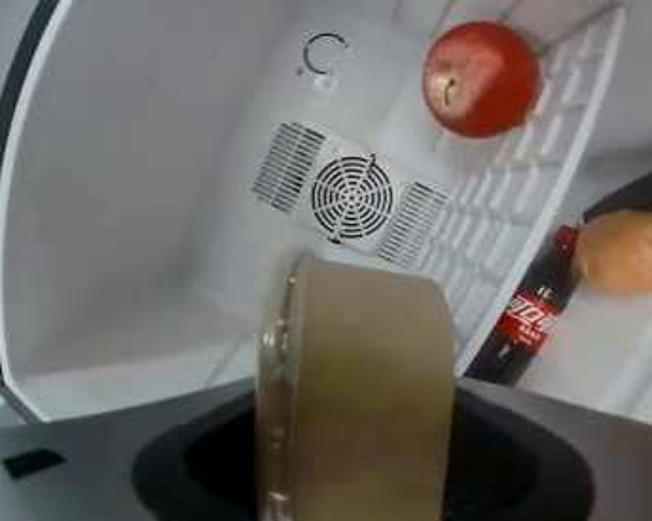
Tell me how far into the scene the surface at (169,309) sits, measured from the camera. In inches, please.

10.8

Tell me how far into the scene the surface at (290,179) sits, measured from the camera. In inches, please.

11.2

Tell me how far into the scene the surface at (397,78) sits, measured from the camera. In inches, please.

9.7

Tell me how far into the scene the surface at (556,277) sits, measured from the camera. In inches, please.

9.0

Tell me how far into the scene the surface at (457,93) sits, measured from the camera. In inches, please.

5.9

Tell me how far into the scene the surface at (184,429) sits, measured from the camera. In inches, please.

2.3

